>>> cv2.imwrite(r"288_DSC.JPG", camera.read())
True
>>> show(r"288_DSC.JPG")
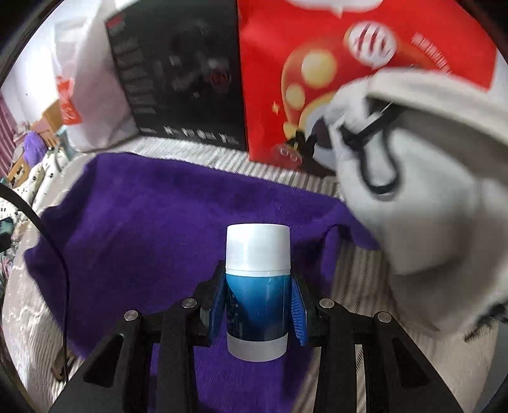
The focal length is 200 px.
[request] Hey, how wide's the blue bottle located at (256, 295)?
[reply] roughly 3.4 cm
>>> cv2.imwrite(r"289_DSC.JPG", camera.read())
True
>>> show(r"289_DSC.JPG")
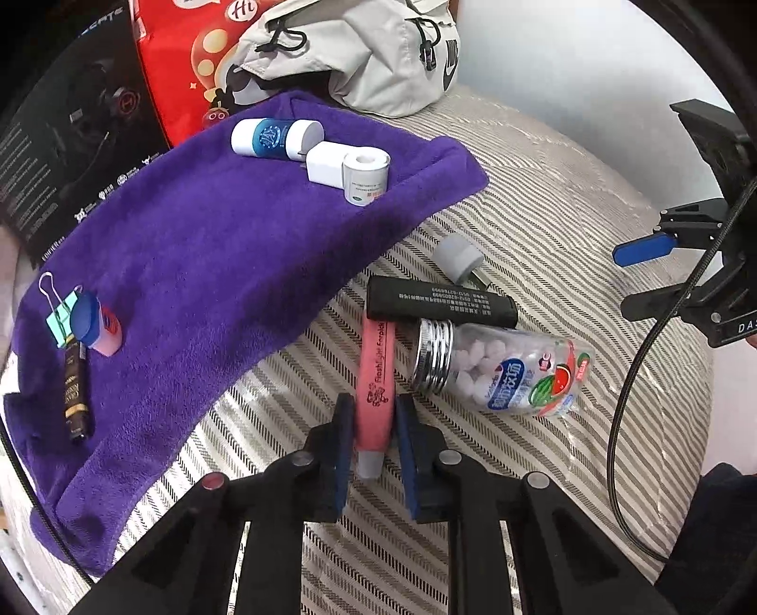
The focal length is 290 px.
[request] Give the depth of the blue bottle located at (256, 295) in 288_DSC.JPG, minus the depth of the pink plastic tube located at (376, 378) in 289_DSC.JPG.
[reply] -3.3 cm
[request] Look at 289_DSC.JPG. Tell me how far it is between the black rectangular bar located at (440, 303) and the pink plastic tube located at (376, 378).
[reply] roughly 4.5 cm
